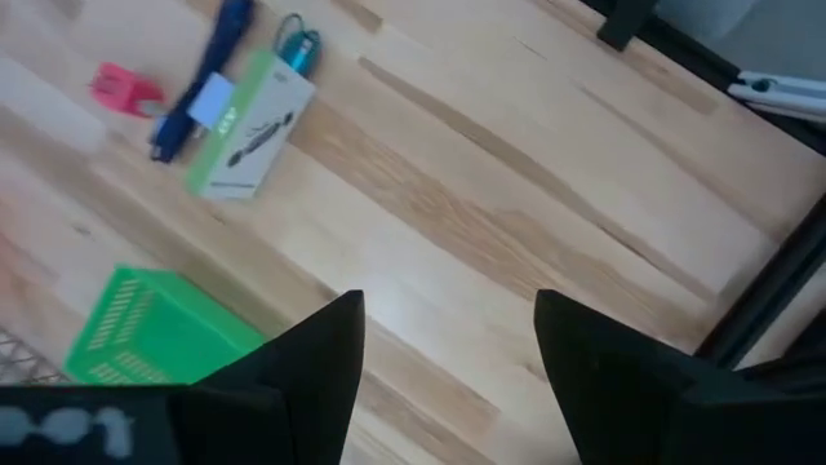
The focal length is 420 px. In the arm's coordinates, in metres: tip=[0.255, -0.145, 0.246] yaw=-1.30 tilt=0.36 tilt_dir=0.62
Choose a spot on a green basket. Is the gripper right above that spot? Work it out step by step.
Green basket: at (161, 336)
Where the gripper would land: (467, 254)
Error right in the image ~ -0.293 m
Error up in the image ~ -0.080 m
Image right, in the arm's axes = (cos(yaw), sin(yaw)) = (cos(-1.30), sin(-1.30)) = (0.267, -0.964)
Image up, in the arm's axes = (-sin(yaw), cos(yaw)) = (0.964, 0.267)
Move = error right * image right + error up * image up = -0.293 * (0.267, -0.964) + (-0.080) * (0.964, 0.267) = (-0.155, 0.261) m
New position = tip + move = (0.255, -0.145) + (-0.155, 0.261) = (0.100, 0.116) m
Distance to move = sqrt((-0.155)**2 + 0.261**2) = 0.304 m
Lined up (within 0.02 m)? 0.304 >= 0.02, so no
